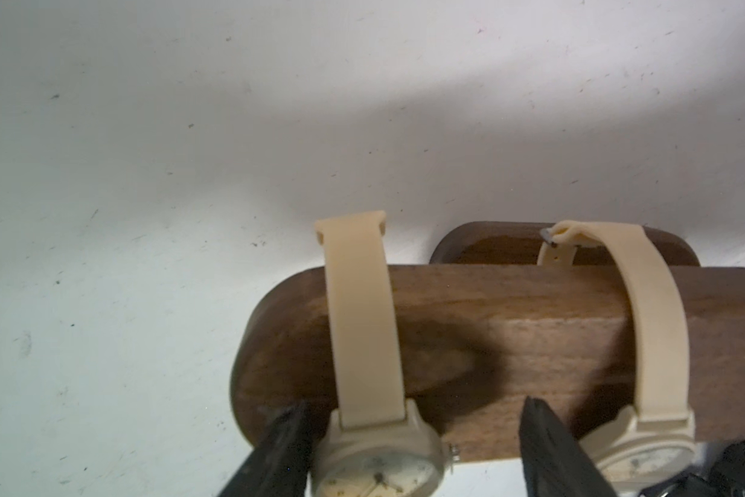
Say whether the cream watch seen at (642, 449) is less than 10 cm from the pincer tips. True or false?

True.

